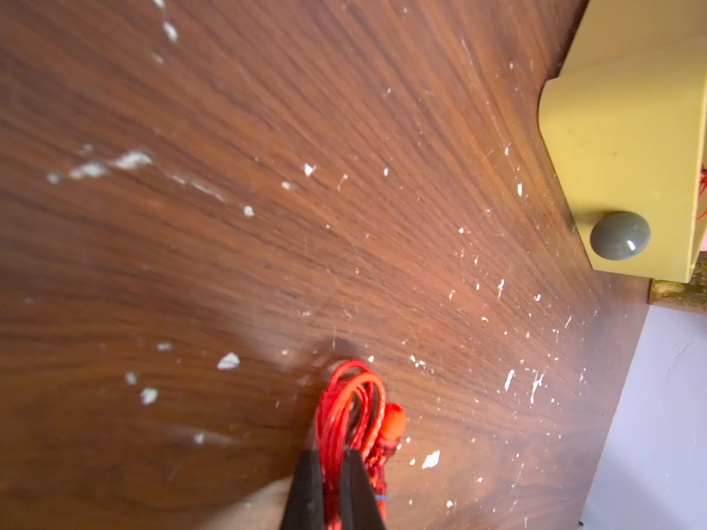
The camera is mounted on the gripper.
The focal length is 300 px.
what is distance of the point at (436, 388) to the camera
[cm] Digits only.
14.0

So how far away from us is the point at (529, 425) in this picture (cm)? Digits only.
24.0

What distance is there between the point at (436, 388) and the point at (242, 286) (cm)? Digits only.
10.7

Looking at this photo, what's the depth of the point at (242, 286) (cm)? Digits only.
7.4

